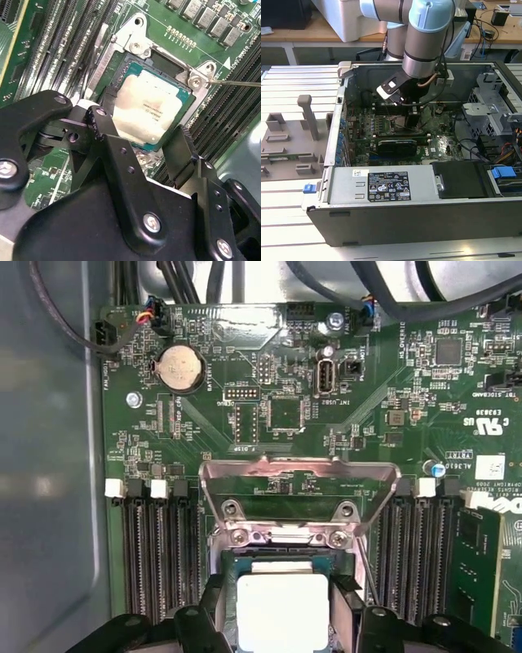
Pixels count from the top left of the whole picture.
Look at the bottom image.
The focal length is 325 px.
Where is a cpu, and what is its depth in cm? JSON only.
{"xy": [280, 611], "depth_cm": 15.1}
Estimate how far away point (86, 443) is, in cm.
15.0
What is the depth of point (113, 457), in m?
0.16
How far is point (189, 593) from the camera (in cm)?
16.3
